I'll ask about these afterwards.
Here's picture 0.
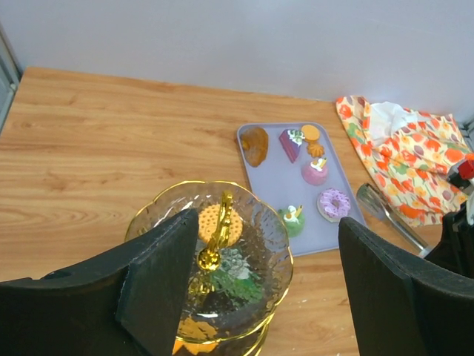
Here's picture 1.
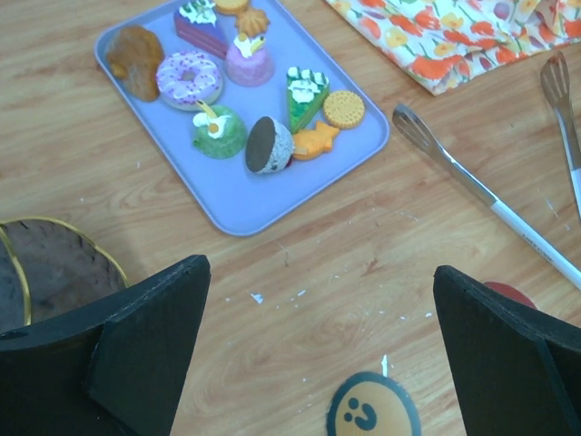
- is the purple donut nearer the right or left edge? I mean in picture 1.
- left
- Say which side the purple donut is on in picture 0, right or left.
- right
